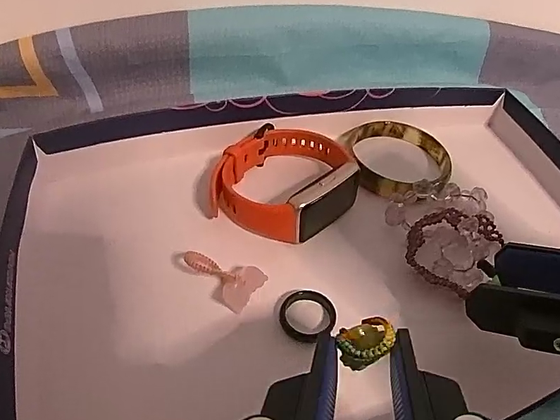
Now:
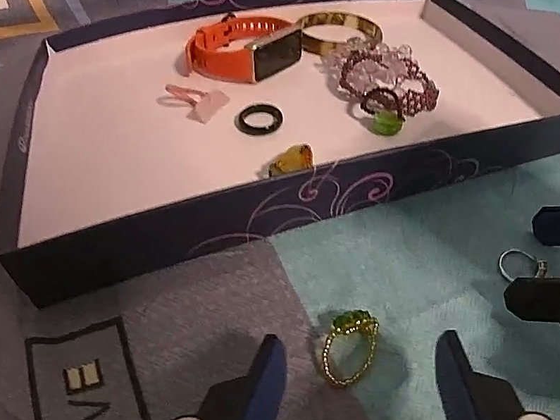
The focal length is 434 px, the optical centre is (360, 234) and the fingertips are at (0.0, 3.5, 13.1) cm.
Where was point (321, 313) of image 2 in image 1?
out of view
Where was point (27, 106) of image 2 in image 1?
[8, 255]
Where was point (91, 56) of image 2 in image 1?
[90, 163]
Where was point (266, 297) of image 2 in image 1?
out of view
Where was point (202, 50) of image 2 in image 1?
[232, 190]
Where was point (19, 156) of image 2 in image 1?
[2, 361]
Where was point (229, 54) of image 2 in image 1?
[268, 208]
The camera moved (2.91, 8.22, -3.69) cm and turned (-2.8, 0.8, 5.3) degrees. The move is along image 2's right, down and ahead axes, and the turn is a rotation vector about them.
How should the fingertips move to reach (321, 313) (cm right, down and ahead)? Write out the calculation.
Match in image 1: out of view, so can't triangulate
Depth by eye ≈ 14.8 cm
Right of the camera = (x - centre x) · depth / focal length = (321 - 360) · 14.8 / 434 = -1.3 cm
Down from the camera = (y - centre y) · depth / focal length = (313 - 234) · 14.8 / 434 = 2.7 cm
From the fingertips = (right, down, depth) - fingertips = (-1.3, 2.7, 14.8) - (0.0, 3.5, 13.1) = (-1.3, -0.8, 1.7) cm
Would closing now pinch that exact spot? no
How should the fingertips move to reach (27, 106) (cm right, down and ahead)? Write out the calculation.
Match in image 1: (8, 255)
Lens distortion: too large to triangulate
Depth by eye ≈ 16.2 cm
Right of the camera ≈ -16.6 cm
Down from the camera ≈ -6.4 cm
From the fingertips = (right, down, depth) - fingertips = (-16.6, -6.4, 16.2) - (0.0, 3.5, 13.1) = (-16.6, -9.9, 3.1) cm
Would closing now pinch that exact spot? no
